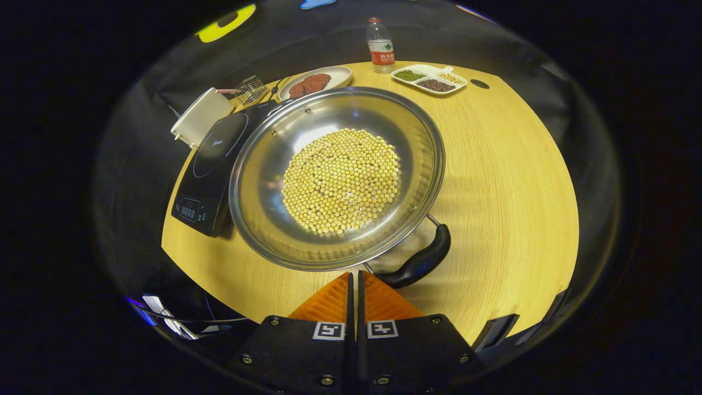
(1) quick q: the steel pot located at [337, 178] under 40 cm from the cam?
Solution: yes
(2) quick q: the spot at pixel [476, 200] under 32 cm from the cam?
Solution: yes
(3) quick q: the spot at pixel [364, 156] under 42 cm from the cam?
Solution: yes
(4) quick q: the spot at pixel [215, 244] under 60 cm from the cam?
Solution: yes
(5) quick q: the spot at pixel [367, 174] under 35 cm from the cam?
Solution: yes
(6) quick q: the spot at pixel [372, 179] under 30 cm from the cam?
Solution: yes
